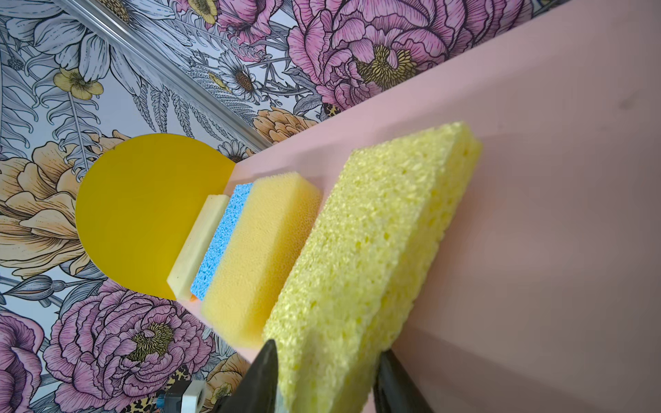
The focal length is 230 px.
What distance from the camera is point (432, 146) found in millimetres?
89

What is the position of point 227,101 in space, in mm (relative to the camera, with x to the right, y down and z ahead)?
(-266, -302, 636)

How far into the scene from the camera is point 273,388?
84 millimetres

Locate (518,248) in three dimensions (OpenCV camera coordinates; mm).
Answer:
(71, 10, 84)

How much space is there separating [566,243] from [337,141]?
0.153 m

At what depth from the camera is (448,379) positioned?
8.3 cm

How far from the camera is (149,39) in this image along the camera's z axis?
52.6 centimetres

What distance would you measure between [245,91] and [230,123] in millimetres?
150

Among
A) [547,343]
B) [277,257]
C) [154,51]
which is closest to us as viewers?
[547,343]

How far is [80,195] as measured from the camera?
0.244m

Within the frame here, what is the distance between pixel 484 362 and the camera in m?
0.079

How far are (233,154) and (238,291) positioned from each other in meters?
0.647

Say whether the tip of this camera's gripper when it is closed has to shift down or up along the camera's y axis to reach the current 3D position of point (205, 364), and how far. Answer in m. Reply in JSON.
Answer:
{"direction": "down", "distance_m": 0.364}

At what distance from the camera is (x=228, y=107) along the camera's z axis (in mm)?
654

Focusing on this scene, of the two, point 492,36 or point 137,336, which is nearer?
point 492,36

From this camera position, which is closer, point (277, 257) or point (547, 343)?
point (547, 343)

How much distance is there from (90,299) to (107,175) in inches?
17.68

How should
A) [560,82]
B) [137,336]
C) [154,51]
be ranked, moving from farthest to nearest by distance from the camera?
[137,336] → [154,51] → [560,82]

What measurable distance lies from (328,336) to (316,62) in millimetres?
452

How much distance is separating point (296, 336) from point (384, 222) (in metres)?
0.055

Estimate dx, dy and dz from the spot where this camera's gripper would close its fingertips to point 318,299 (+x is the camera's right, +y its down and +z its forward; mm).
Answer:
(-1, -19, 2)

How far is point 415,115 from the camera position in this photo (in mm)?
146

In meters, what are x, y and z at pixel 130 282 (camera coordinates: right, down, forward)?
(-0.227, 0.070, 0.271)

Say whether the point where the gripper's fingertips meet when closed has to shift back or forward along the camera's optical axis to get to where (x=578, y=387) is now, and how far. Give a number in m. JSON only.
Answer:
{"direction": "back", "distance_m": 0.031}

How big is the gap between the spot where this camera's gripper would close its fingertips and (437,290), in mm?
54

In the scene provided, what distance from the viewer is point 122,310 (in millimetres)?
565

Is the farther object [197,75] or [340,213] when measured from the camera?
[197,75]
